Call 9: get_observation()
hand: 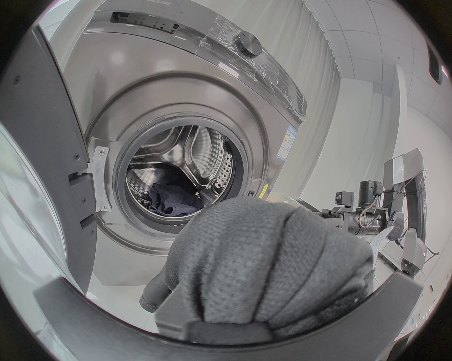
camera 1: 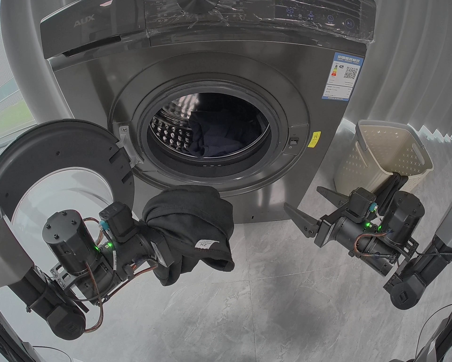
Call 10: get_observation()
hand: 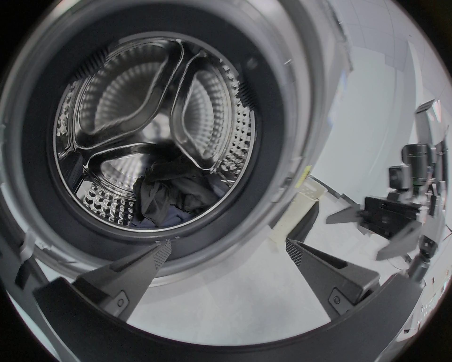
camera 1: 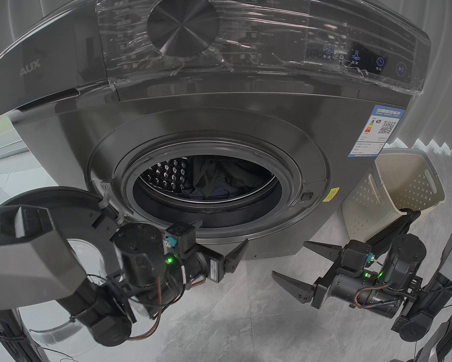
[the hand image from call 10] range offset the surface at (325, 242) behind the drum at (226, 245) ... 49.8 centimeters
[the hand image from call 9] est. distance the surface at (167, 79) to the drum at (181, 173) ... 42.3 centimeters
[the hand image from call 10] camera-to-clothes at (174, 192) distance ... 28.3 centimeters
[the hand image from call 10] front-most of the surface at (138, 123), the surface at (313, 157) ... The surface at (313, 157)
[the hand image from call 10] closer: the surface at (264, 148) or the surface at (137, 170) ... The surface at (264, 148)
